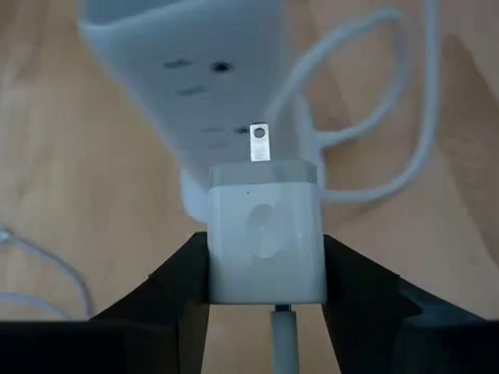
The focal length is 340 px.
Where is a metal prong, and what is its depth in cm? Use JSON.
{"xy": [259, 140], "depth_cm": 10.2}
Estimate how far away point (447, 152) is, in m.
0.204
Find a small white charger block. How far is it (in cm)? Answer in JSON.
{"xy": [265, 222], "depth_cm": 8.9}
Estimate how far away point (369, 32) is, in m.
0.254
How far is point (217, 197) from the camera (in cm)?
9.3
